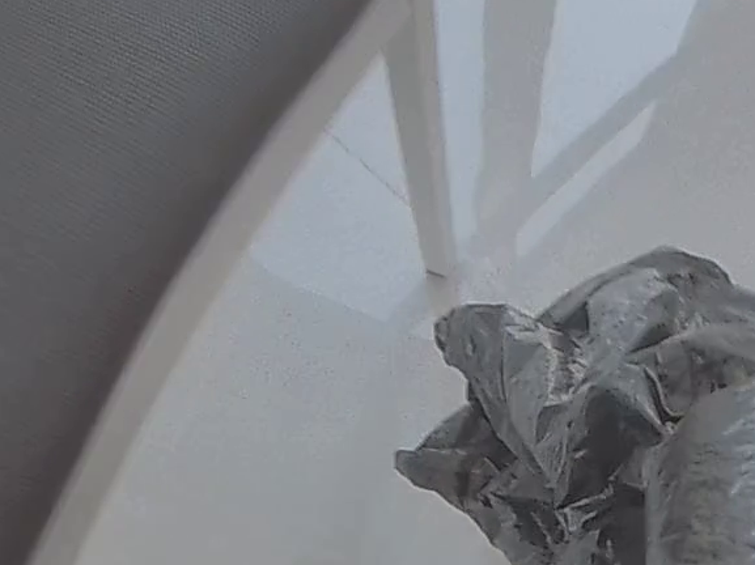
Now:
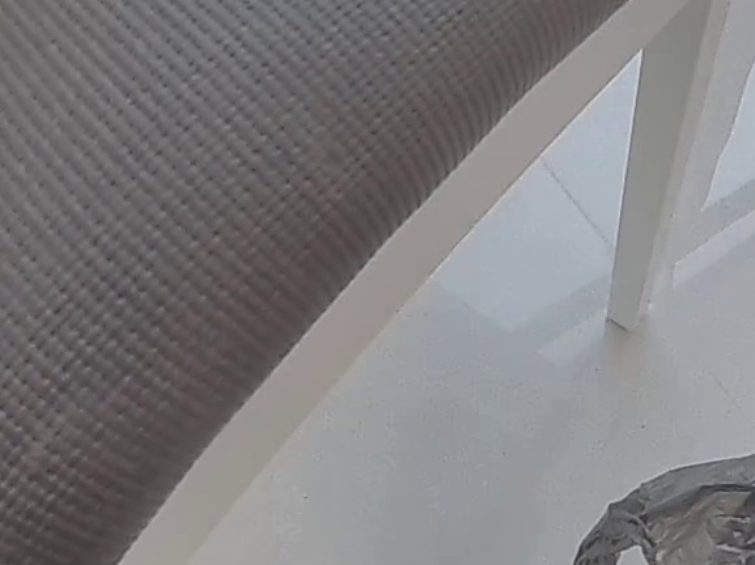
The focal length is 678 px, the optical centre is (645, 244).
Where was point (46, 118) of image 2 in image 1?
[83, 166]
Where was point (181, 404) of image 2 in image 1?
[159, 263]
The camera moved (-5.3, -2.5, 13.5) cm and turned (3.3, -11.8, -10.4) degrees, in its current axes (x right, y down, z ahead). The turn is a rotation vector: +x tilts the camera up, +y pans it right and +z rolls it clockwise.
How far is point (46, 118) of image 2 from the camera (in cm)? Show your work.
In image 1: (83, 166)
Lens distortion: too large to triangulate
Depth ≈ 6.4 cm
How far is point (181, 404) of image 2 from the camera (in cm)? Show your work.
In image 1: (159, 263)
Lens distortion: too large to triangulate
Depth ≈ 6.7 cm
